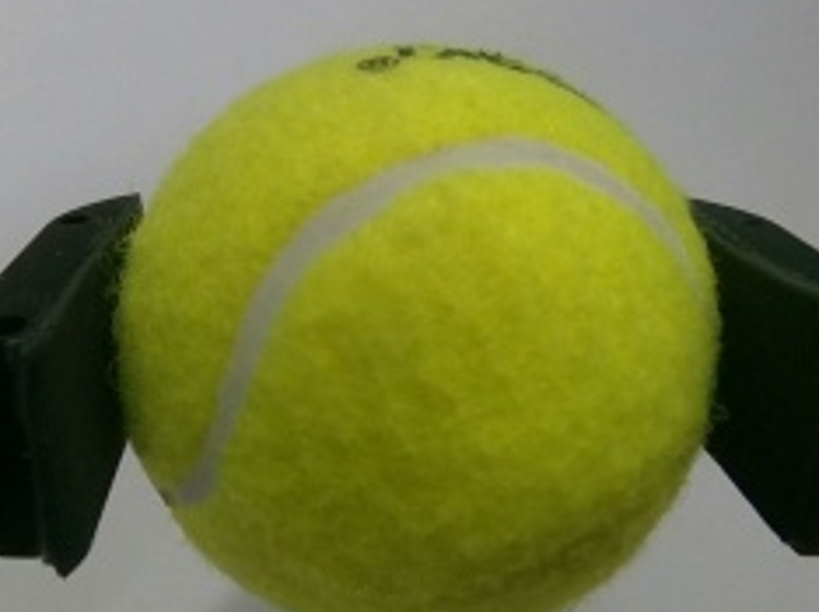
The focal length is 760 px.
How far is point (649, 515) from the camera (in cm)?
7.8
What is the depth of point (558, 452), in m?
0.069
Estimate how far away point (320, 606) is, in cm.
7.8
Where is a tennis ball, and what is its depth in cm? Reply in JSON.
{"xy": [418, 316], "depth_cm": 6.6}
